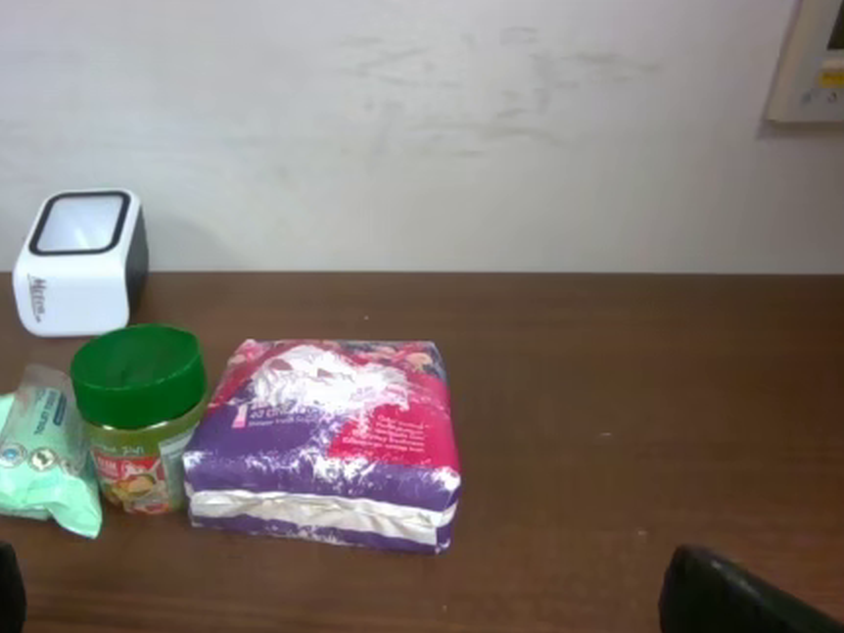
The remaining forward travel before the fingers are even with the green lid is 0.204 m.
The TCP must translate sideways to align with the green lid, by 0.098 m left.
